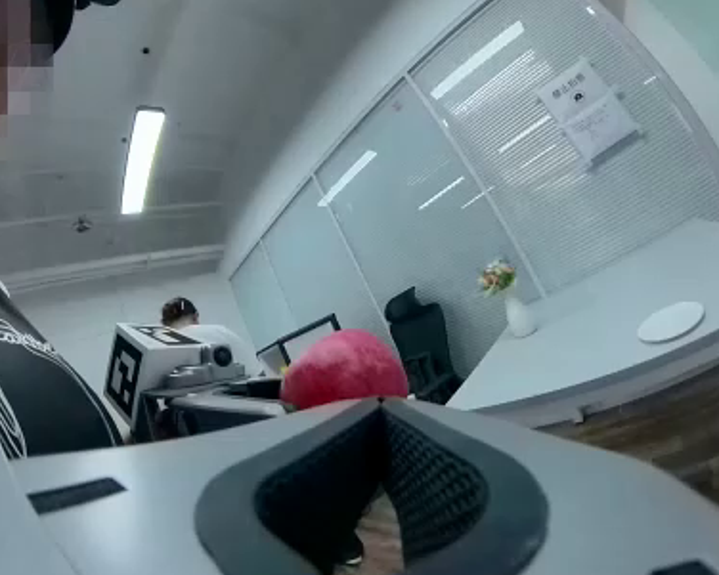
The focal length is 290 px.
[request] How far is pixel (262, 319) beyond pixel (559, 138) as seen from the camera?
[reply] 8.0 ft
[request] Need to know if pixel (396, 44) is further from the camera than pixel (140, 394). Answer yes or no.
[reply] Yes
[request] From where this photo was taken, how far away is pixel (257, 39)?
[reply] 6.8 ft
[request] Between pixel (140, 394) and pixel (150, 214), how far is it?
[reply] 14.2 ft
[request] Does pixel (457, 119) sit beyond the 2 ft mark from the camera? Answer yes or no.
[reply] Yes
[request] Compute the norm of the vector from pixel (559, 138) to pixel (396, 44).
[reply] 4.3 ft
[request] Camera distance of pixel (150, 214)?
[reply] 11.3 ft
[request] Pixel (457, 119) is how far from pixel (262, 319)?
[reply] 10.2 ft
